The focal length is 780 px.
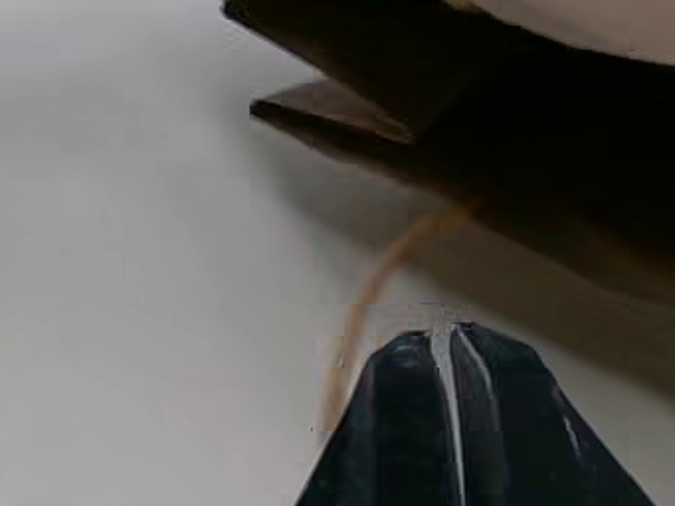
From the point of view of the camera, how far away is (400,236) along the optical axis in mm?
220

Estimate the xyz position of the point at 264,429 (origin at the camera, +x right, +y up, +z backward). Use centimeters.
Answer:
(-1.7, -4.1, -18.2)

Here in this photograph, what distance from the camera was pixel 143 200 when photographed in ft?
0.751

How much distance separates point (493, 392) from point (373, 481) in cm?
1.6

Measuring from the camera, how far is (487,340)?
0.084 metres

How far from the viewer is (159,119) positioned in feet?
0.821

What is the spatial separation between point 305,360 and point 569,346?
0.066m

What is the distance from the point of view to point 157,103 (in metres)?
0.255

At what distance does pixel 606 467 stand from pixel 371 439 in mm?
21

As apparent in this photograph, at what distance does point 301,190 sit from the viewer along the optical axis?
230mm

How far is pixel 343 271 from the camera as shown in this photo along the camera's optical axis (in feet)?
0.700

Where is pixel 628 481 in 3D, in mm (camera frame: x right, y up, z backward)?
(26, -20, -68)

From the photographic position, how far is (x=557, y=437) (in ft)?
0.227

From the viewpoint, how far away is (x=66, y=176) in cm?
23.5

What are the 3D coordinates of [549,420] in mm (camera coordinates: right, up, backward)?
(20, -15, -71)
